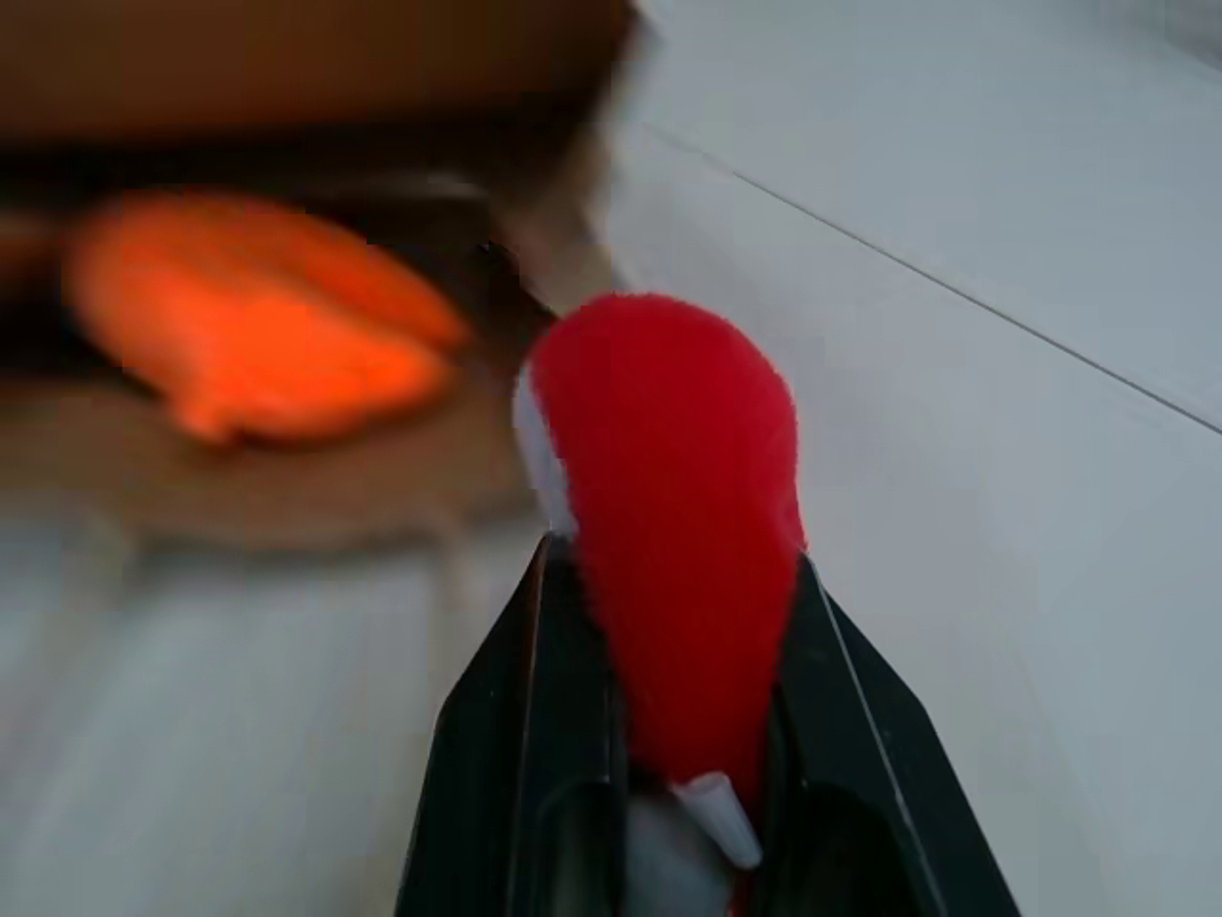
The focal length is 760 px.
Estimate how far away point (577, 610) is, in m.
0.066
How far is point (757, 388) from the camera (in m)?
0.075
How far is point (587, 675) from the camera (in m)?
0.061
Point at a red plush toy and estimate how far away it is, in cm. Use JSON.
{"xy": [669, 535], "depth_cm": 6.5}
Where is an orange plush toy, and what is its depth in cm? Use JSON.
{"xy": [268, 344], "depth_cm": 16.7}
